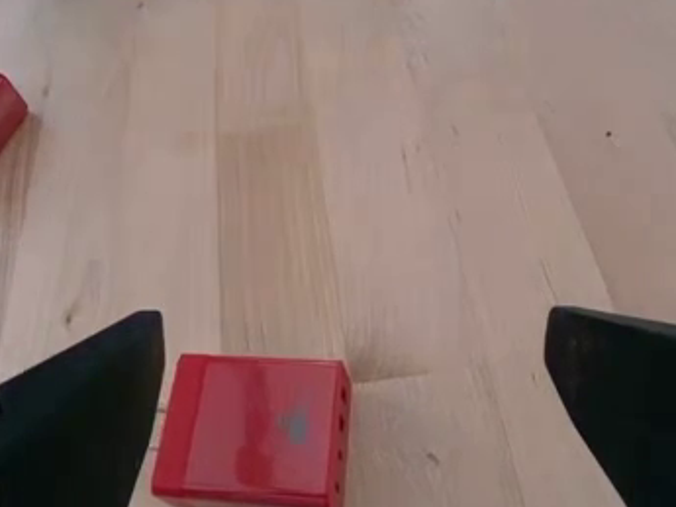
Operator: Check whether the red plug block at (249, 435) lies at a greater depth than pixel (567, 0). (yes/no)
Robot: No.
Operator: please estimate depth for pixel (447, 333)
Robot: Approximately 9.0in.
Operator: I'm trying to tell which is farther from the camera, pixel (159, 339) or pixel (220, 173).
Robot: Pixel (220, 173).
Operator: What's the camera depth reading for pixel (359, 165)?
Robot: Approximately 10.8in.
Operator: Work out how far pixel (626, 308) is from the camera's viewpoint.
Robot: Approximately 8.9in.
